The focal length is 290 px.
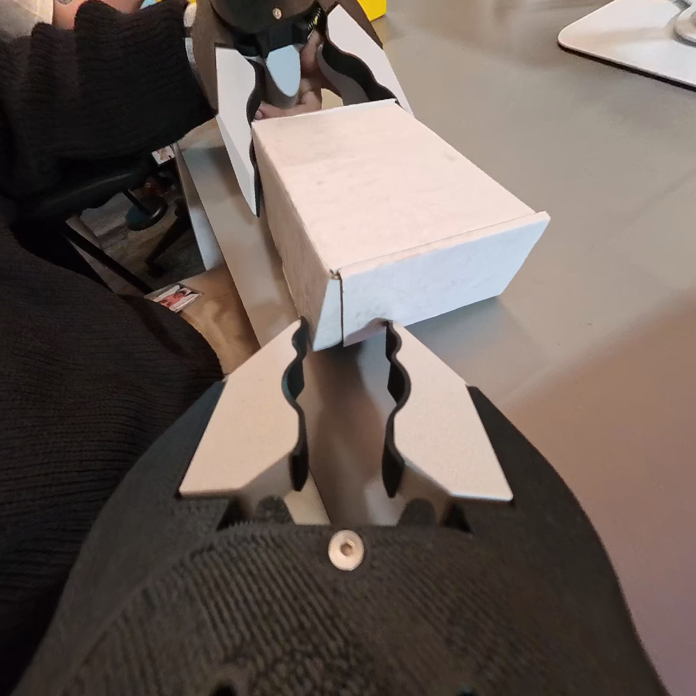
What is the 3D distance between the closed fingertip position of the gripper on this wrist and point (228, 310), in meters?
0.224

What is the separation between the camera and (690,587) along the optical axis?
0.110 meters

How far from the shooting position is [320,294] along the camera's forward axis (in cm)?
12.8

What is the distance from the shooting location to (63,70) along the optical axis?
0.240 m

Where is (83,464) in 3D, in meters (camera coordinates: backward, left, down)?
(-0.183, 0.165, 0.073)

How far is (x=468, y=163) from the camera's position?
161 millimetres

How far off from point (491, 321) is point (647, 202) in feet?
0.439

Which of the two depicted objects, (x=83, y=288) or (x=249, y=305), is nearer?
(x=249, y=305)

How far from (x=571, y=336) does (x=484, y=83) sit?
28.0 centimetres

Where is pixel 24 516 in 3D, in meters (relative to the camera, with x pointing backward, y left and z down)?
(-0.157, 0.174, 0.090)

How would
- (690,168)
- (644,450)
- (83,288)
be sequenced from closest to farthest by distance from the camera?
(644,450)
(690,168)
(83,288)

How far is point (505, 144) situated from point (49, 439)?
38.6cm

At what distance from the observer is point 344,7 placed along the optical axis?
0.202m

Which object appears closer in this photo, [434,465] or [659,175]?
[434,465]

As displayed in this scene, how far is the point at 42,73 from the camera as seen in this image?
0.239 meters

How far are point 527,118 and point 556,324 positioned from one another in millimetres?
203

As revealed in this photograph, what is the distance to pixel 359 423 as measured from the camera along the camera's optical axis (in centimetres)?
16.3

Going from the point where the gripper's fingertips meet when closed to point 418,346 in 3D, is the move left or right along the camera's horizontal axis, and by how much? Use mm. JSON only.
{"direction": "right", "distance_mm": 27}

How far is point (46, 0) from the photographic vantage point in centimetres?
54.8

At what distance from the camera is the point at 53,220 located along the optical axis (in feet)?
1.010

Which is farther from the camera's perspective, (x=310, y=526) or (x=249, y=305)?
(x=249, y=305)

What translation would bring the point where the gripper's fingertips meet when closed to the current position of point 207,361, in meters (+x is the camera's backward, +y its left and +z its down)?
(-0.120, 0.132, 0.027)

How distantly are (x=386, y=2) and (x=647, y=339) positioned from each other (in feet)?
1.870

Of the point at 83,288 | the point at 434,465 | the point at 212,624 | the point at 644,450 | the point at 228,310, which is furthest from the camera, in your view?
the point at 228,310

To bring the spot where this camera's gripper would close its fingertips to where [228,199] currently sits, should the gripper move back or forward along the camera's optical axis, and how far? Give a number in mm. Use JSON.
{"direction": "forward", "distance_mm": 133}

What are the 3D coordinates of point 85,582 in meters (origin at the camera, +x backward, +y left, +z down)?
(-0.049, 0.044, 0.039)

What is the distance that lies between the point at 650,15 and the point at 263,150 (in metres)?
0.393
